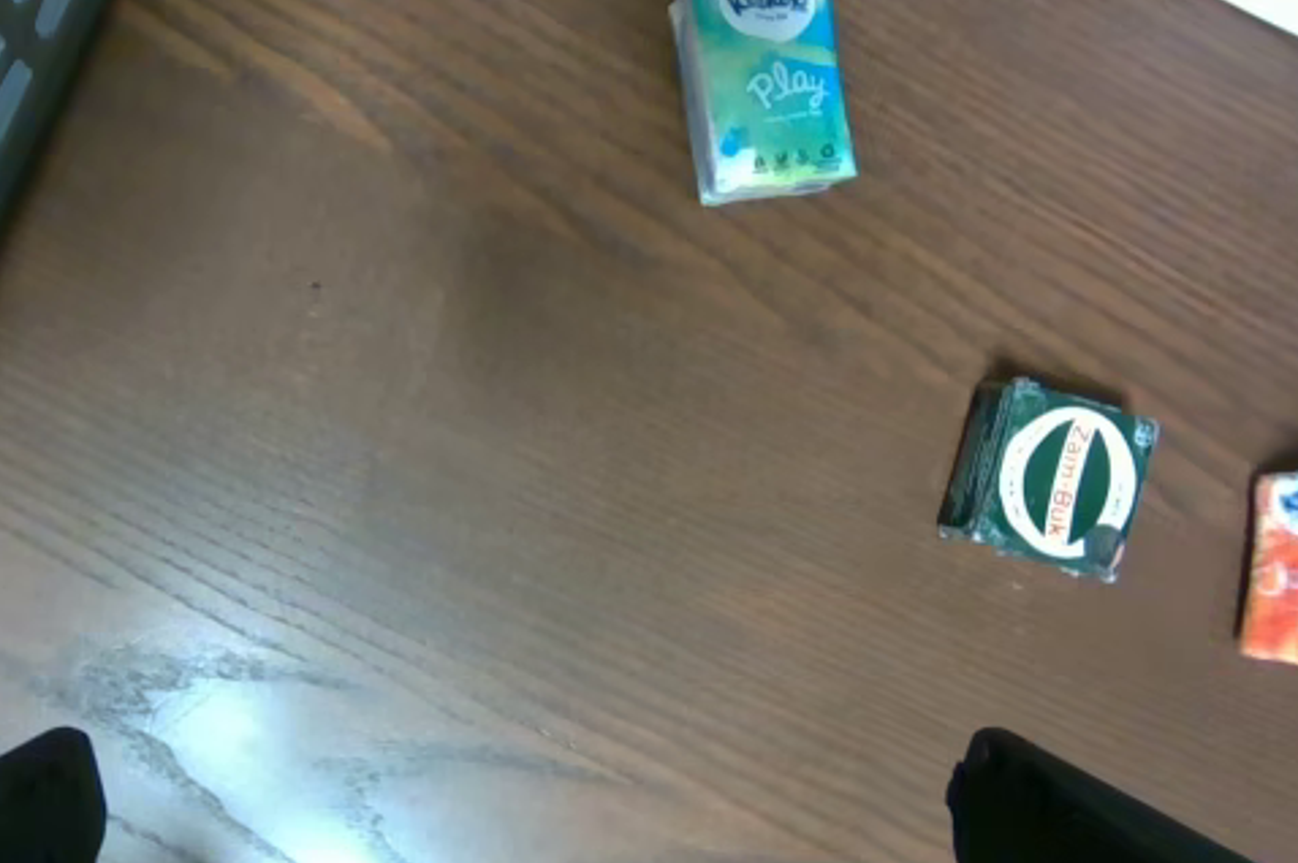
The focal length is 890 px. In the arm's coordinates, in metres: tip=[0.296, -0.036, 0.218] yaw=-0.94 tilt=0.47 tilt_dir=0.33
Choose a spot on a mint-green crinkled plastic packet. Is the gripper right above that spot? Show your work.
Mint-green crinkled plastic packet: at (764, 99)
Going straight down, the gripper lands at: (425, 556)
Offset right in the picture ≈ 0.113 m
Offset up in the picture ≈ 0.159 m
Picture right, in the arm's axes = (cos(yaw), sin(yaw)) = (cos(-0.94), sin(-0.94)) = (0.590, -0.808)
Picture up, in the arm's axes = (-sin(yaw), cos(yaw)) = (0.808, 0.590)
Move = offset right × picture right + offset up × picture up = 0.113 × (0.590, -0.808) + 0.159 × (0.808, 0.590) = (0.195, 0.003) m
New position = tip + move = (0.296, -0.036) + (0.195, 0.003) = (0.491, -0.033) m
Distance to move = √(0.195² + 0.003²) = 0.195 m
Lined up (within 0.02 m)? 0.195 ≥ 0.02, so no
